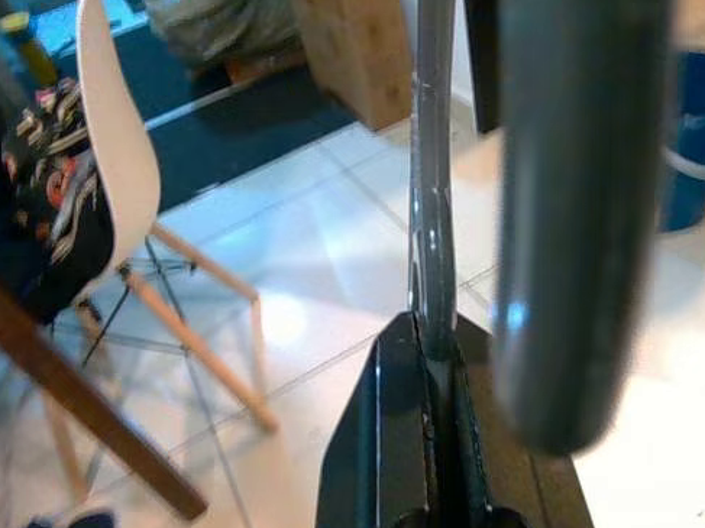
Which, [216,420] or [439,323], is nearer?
[439,323]

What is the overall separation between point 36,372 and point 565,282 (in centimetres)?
78.5

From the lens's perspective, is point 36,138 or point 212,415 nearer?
point 36,138

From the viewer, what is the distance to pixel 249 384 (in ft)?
3.701

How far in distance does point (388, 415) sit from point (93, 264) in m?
0.767

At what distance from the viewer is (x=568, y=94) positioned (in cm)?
5.5

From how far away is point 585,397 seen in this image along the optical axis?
6.2cm

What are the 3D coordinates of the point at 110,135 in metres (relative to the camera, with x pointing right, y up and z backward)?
(-0.309, 0.166, -0.760)

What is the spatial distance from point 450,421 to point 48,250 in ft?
2.618

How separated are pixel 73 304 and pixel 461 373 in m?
0.811

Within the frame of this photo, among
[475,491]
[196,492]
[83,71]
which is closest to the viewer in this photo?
[475,491]

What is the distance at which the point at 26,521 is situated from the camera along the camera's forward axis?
1.076 meters

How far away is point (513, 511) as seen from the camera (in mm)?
65

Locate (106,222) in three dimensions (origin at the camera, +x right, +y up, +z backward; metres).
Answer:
(-0.315, 0.055, -0.763)

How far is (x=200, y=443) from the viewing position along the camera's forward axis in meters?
1.065

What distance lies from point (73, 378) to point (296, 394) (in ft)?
1.392

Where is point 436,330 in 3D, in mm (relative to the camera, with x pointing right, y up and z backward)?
(12, -10, -86)

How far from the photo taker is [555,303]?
58 millimetres

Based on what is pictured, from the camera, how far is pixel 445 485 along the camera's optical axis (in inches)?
2.91

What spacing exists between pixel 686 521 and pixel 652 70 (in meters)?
0.917

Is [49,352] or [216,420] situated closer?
[49,352]

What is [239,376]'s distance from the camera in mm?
1144

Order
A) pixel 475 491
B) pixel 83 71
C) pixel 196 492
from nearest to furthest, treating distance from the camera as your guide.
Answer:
1. pixel 475 491
2. pixel 83 71
3. pixel 196 492
